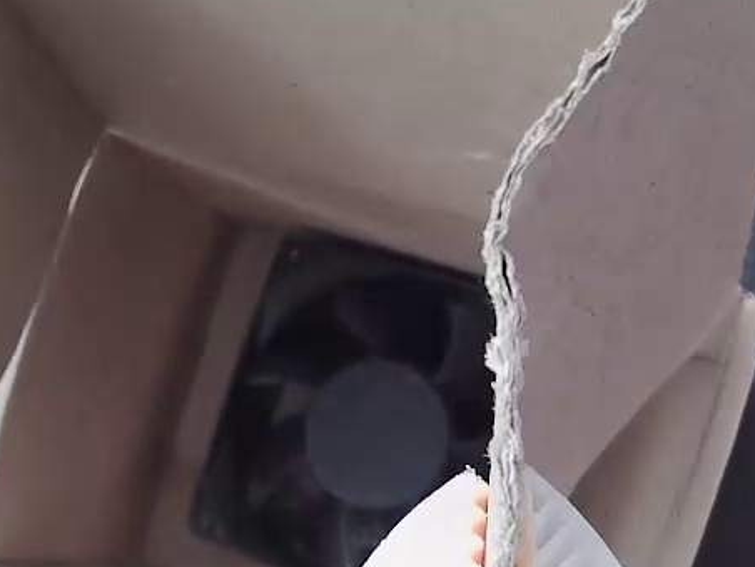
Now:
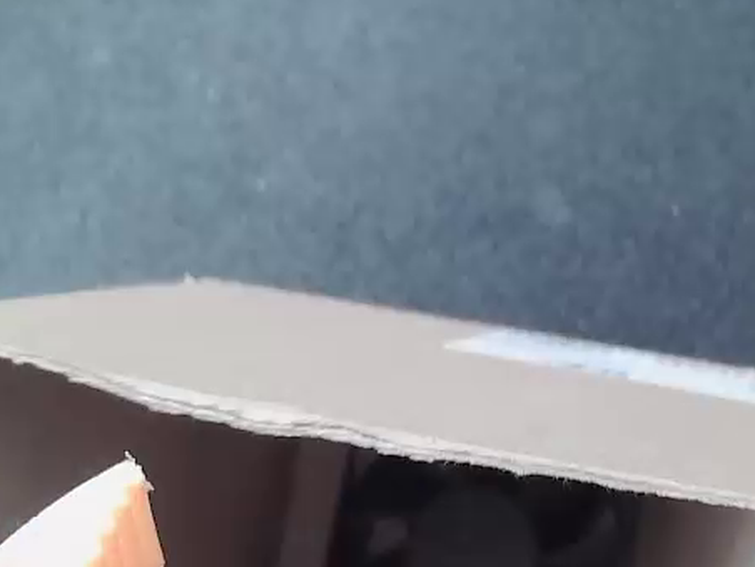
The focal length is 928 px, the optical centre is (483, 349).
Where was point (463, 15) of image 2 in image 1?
out of view
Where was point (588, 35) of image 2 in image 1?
out of view
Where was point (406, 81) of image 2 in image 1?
out of view
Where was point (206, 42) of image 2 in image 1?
out of view
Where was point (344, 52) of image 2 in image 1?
out of view
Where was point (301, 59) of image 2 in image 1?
out of view
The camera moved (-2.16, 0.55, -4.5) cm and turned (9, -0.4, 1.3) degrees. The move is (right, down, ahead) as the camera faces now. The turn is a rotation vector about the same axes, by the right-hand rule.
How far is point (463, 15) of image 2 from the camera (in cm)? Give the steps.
Match in image 1: out of view, so can't triangulate
Depth ≈ 38.7 cm
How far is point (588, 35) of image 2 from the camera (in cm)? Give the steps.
Match in image 1: out of view, so can't triangulate
Depth ≈ 37.1 cm
